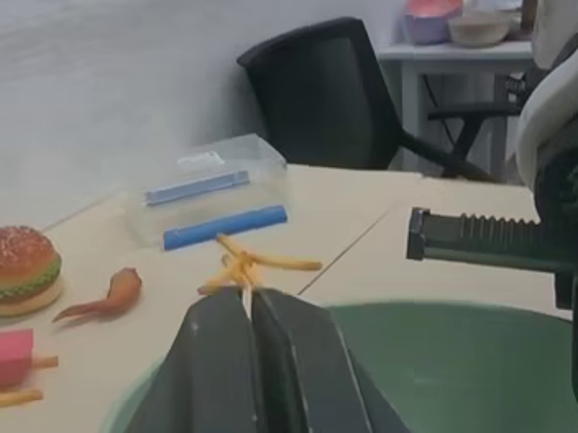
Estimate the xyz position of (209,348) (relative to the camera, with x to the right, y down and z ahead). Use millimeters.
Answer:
(-9, 15, 72)

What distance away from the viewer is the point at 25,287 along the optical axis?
0.576 m

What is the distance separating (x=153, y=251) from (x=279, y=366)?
64.9cm

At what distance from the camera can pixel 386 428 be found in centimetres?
6.6

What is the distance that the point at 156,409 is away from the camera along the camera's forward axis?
67mm

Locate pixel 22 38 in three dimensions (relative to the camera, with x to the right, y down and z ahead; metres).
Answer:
(-0.330, -0.222, 0.780)

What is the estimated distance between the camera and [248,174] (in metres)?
0.796

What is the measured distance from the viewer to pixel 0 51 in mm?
757

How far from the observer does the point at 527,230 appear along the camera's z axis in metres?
0.199

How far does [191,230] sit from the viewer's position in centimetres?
71.7

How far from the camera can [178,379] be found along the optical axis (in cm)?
6.9

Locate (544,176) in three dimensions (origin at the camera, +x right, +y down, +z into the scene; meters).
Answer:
(0.067, -0.010, 0.182)

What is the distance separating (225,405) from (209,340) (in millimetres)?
11

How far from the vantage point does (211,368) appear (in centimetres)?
6.9
